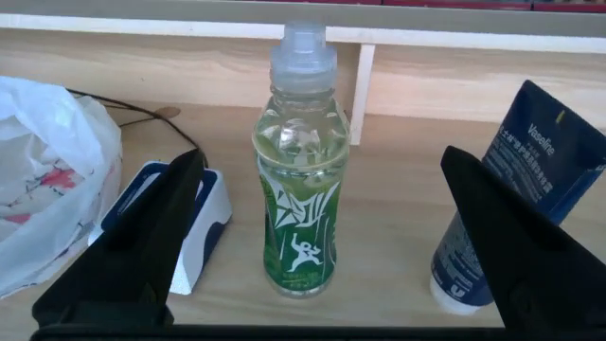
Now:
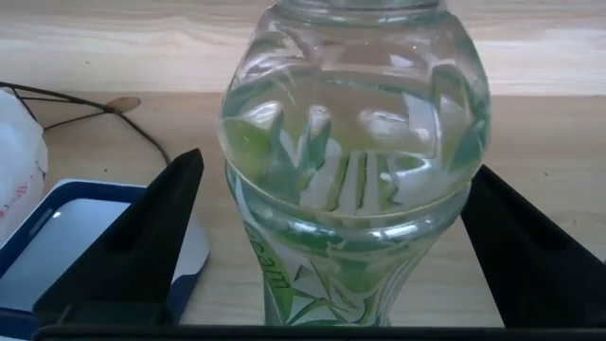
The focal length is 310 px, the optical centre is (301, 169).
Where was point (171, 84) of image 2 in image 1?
[204, 99]
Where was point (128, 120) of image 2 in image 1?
[172, 125]
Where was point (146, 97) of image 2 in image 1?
[184, 107]
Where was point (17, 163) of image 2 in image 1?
[111, 150]
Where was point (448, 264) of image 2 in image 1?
[384, 230]
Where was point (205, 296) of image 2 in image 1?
[228, 239]
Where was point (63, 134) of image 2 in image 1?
[126, 133]
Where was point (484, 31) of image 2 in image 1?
[440, 71]
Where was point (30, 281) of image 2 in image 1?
hidden
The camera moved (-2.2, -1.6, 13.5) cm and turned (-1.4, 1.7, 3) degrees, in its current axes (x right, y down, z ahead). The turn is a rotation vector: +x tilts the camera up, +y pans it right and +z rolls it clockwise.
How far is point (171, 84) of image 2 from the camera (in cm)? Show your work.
Same point in image 1: (204, 99)
Lens distortion: small
Without the rotation = (204, 99) rotated by (1.4, -1.7, -3) degrees = (189, 96)
Parallax in x = 189 - 171 = 18 px
Pixels from centre = 189 - 301 = -112 px
Depth = (focal length · move right - pixels from centre · move ahead) / parallax = (310 · (-2.2) - (-112) · 13.5) / 18 = (-682 - (-1512)) / 18 = 830 / 18 = 46.1 cm
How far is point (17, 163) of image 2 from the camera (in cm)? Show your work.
Same point in image 1: (111, 150)
Lens distortion: small
Without the rotation = (111, 150) rotated by (1.4, -1.7, -3) degrees = (97, 152)
Parallax in x = 97 - 17 = 80 px
Pixels from centre = 97 - 301 = -204 px
Depth = (focal length · move right - pixels from centre · move ahead) / parallax = (310 · (-2.2) - (-204) · 13.5) / 80 = (-682 - (-2754)) / 80 = 2072 / 80 = 25.9 cm
